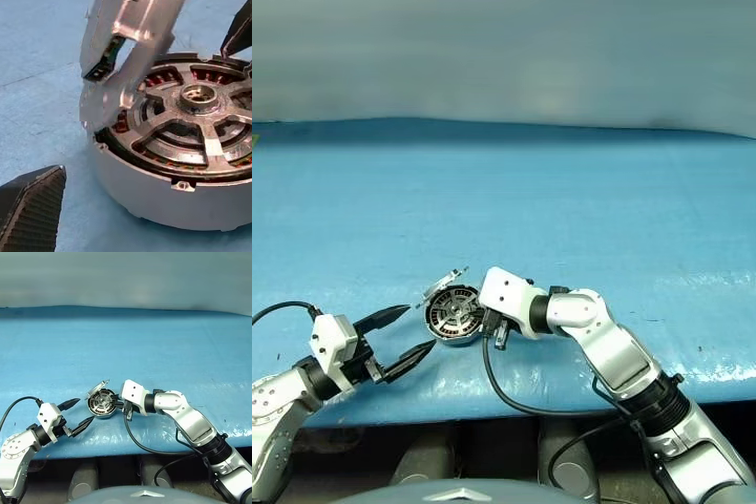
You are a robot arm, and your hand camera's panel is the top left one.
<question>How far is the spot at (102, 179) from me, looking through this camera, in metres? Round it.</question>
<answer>Around 0.14m.</answer>
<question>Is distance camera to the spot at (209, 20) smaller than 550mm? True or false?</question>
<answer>True</answer>
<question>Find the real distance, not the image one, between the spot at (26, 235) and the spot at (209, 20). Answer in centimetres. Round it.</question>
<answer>It's about 24cm.</answer>
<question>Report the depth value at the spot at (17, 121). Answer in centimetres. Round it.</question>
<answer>I'd say 19cm.</answer>
